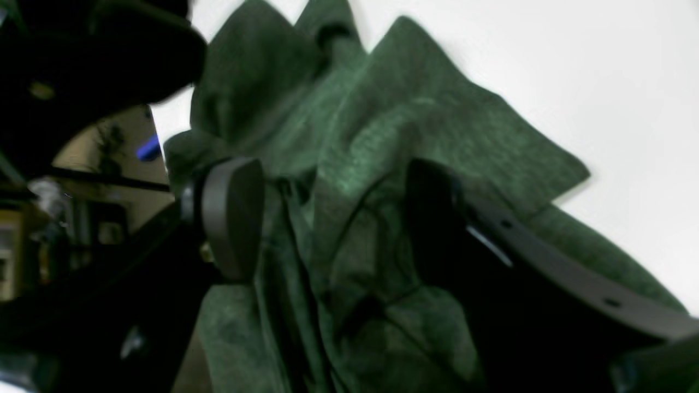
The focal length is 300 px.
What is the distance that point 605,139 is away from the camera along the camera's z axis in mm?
88

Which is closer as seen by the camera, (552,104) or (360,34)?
(552,104)

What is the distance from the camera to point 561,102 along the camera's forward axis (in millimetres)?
96

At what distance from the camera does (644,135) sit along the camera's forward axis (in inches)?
3.29

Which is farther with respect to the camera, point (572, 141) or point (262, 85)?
point (262, 85)

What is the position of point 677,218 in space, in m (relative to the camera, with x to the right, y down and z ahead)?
(0.088, 0.006, 0.078)

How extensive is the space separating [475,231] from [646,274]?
0.173 ft

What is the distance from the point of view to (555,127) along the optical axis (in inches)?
3.78

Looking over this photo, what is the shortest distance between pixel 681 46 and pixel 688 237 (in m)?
0.053

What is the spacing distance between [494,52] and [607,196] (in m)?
0.061

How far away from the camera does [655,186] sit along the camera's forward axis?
0.266 feet

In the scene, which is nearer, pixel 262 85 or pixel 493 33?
pixel 493 33

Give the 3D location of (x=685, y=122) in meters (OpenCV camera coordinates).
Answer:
(0.092, -0.020, 0.079)

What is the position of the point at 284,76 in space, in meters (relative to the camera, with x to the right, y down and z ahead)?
(-0.035, -0.068, 0.169)

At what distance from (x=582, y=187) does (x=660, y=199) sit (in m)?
0.017

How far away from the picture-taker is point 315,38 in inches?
6.32

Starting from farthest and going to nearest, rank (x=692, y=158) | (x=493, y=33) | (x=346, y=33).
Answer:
(x=346, y=33) → (x=493, y=33) → (x=692, y=158)

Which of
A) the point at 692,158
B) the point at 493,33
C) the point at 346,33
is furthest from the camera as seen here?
the point at 346,33

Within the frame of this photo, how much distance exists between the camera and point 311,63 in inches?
6.43

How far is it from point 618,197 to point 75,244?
90.88 inches

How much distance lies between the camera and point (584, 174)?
9.0 centimetres

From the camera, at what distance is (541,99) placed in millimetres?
99

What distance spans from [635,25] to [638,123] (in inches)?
1.19
